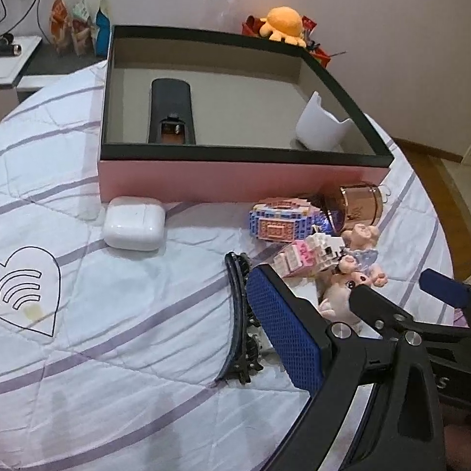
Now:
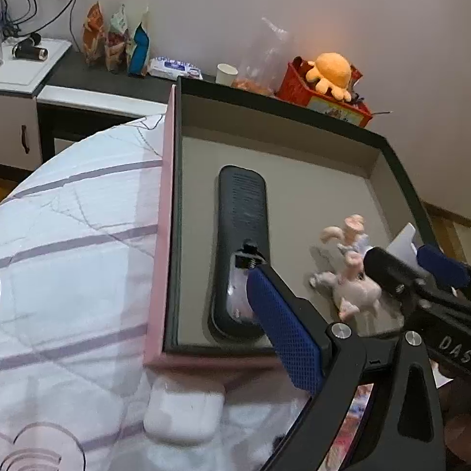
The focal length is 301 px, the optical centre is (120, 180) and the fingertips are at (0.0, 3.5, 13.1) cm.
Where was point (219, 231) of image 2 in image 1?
[151, 116]
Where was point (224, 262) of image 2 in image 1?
[154, 129]
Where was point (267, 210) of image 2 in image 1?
[191, 100]
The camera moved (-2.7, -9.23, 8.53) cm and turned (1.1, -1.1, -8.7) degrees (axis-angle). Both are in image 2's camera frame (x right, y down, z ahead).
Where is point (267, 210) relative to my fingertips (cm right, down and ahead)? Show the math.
In image 1: (191, 100)
Lens distortion: too large to triangulate
Depth ≈ 22.8 cm
Right of the camera ≈ 12.3 cm
Down from the camera ≈ 2.5 cm
Offset = (right, down, depth) - fingertips = (12.3, 2.5, 22.8) - (0.0, 3.5, 13.1) = (12.3, -1.0, 9.7) cm
Is that point where the fingertips would close? no
